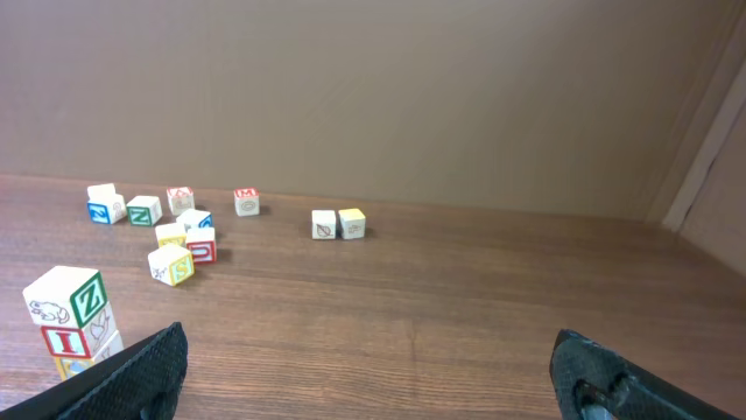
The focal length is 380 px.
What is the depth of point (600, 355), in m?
0.077
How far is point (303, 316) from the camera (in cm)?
37.1
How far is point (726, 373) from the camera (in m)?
0.352
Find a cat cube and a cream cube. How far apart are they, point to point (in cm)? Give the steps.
Cat cube: pixel (171, 263), depth: about 38.4 cm
Cream cube: pixel (322, 216), depth: about 50.3 cm
Offset in the image plane: about 14.6 cm
Depth offset = 50.3 - 38.4 = 11.9 cm
Total distance = sqrt(offset in the image plane^2 + depth offset^2) = sqrt(14.6^2 + 11.9^2) = 18.8 cm
